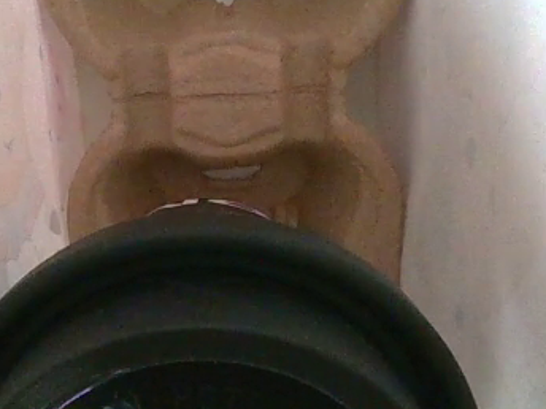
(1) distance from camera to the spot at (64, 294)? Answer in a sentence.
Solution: I'd say 83 mm.
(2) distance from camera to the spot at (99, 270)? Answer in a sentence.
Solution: I'd say 82 mm.
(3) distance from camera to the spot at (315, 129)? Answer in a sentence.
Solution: I'd say 202 mm.
